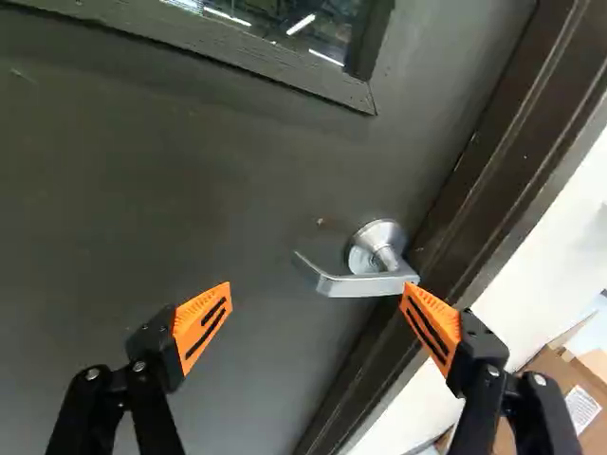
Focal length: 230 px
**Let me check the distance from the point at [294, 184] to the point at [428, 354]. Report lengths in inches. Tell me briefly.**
Somewhere around 13 inches.

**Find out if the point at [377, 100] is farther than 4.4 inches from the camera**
yes

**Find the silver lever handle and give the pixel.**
[365, 282]

